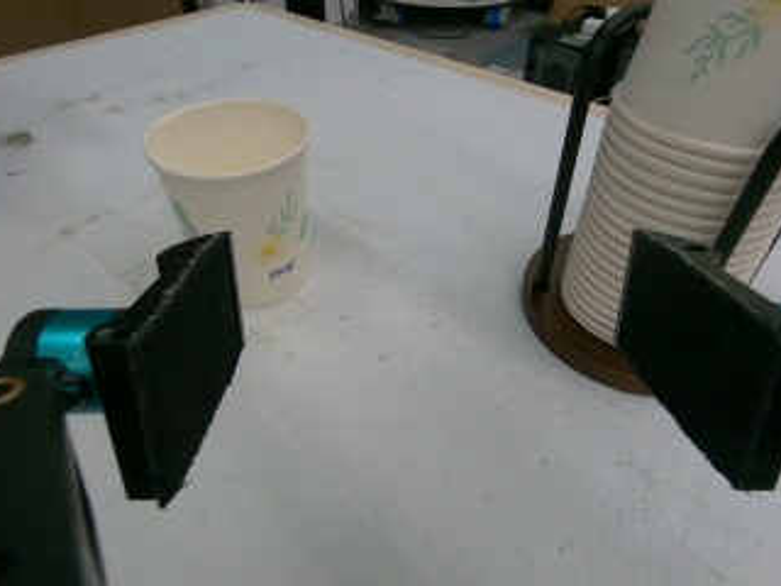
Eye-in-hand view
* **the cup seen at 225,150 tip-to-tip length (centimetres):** 9.8
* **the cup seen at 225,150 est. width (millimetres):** 60
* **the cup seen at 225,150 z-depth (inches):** 10.2
